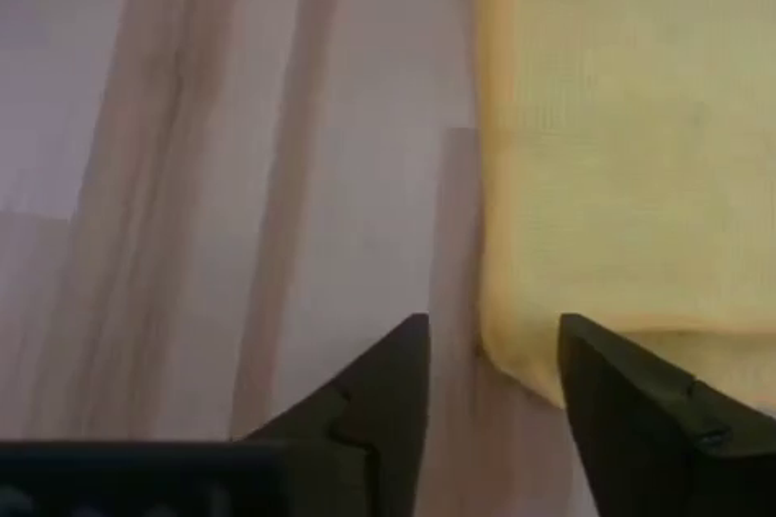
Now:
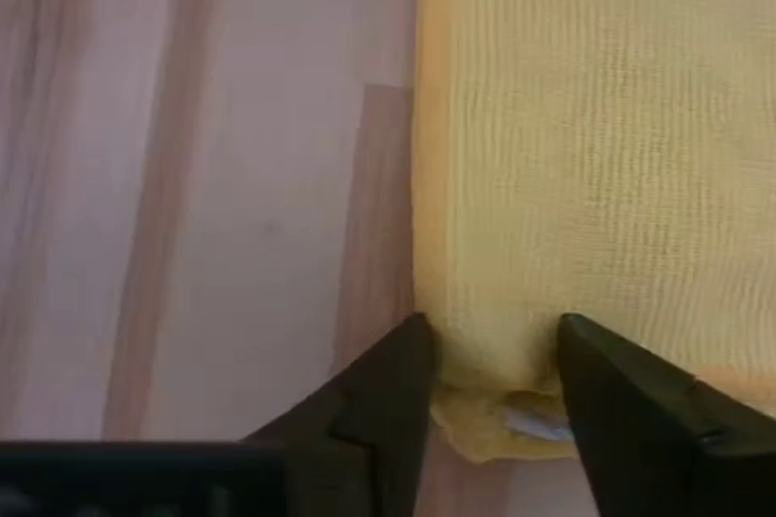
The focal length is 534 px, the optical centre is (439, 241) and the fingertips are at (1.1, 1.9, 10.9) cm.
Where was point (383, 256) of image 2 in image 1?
[467, 258]
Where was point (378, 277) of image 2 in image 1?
[462, 278]
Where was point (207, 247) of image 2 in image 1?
[320, 258]
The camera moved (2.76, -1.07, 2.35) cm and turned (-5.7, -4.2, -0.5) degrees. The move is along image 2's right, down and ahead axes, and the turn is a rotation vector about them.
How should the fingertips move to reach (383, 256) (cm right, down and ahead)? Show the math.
Same point in image 1: (467, 258)
Lens distortion: small
Without the rotation = (467, 258) rotated by (5.7, 4.2, 0.5) degrees = (507, 205)
Shift in x = 507 - 383 = 124 px
Pixels from centre = 507 - 439 = 68 px
Depth = (focal length * move right - pixels from centre * move ahead) / shift = (534 * 2.76 - 68 * 2.35) / 124 = (1473.84 - 159.8) / 124 = 1314.04 / 124 = 10.6 cm
Right of the camera = (x - centre x) * depth / focal length = (383 - 439) * 10.6 / 534 = -1.1 cm
Down from the camera = (y - centre y) * depth / focal length = (256 - 241) * 10.6 / 534 = 0.3 cm
From the fingertips = (right, down, depth) - fingertips = (-1.1, 0.3, 10.6) - (1.1, 1.9, 10.9) = (-2.2, -1.6, -0.3) cm
Between the fingers? maybe
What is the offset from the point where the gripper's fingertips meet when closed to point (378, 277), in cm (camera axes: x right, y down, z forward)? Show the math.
Same point in image 1: (462, 278)
Lens distortion: small
Without the rotation = (462, 278) rotated by (5.7, 4.2, 0.5) degrees = (501, 225)
Shift in x = 501 - 378 = 123 px
Pixels from centre = 501 - 439 = 62 px
Depth = (focal length * move right - pixels from centre * move ahead) / shift = (534 * 2.76 - 62 * 2.35) / 123 = (1473.84 - 145.7) / 123 = 1328.14 / 123 = 10.8 cm
Right of the camera = (x - centre x) * depth / focal length = (378 - 439) * 10.8 / 534 = -1.2 cm
Down from the camera = (y - centre y) * depth / focal length = (277 - 241) * 10.8 / 534 = 0.7 cm
From the fingertips = (right, down, depth) - fingertips = (-1.2, 0.7, 10.8) - (1.1, 1.9, 10.9) = (-2.3, -1.2, -0.1) cm
Between the fingers? maybe
